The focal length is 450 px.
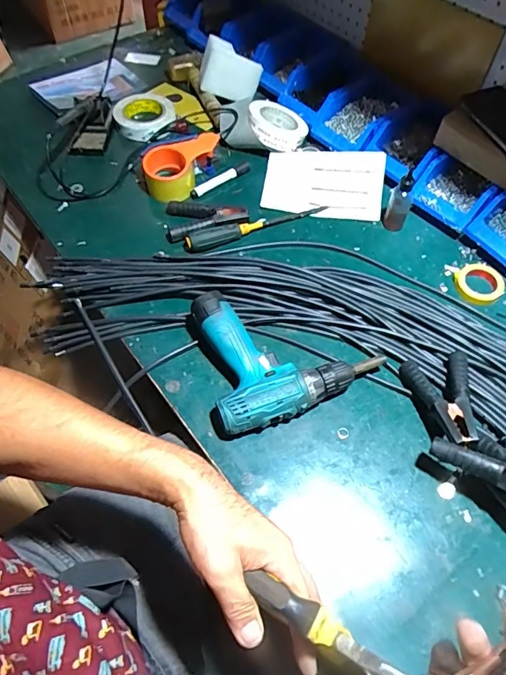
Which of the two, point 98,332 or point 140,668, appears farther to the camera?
point 98,332

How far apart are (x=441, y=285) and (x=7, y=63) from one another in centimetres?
181.9

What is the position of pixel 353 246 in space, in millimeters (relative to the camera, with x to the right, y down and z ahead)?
(169, -153, 764)

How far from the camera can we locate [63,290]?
67.6 cm

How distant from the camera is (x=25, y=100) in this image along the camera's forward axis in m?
0.889

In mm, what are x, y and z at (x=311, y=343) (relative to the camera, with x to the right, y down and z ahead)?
(85, 9, 659)

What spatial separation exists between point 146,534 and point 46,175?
24.96 inches

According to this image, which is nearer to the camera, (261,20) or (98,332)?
(98,332)

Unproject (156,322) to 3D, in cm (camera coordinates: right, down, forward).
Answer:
(-14.2, -2.2, 66.5)

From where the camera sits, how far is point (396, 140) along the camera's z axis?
0.841m

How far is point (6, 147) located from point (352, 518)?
0.879 metres

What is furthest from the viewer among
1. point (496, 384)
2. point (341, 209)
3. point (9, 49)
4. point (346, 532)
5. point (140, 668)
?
point (9, 49)

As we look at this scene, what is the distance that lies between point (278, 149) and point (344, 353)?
1.430ft

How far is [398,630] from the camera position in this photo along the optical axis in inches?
18.48

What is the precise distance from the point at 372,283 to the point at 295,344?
16.7cm

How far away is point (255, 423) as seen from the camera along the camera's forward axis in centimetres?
55.6

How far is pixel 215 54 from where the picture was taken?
2.819ft

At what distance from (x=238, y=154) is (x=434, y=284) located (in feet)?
1.437

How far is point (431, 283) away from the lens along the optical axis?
72.3 centimetres

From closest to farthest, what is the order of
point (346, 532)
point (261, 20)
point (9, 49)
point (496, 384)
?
point (346, 532) < point (496, 384) < point (261, 20) < point (9, 49)

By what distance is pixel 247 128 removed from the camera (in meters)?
0.838

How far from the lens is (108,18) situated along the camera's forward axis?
168.5cm

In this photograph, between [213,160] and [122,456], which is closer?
[122,456]
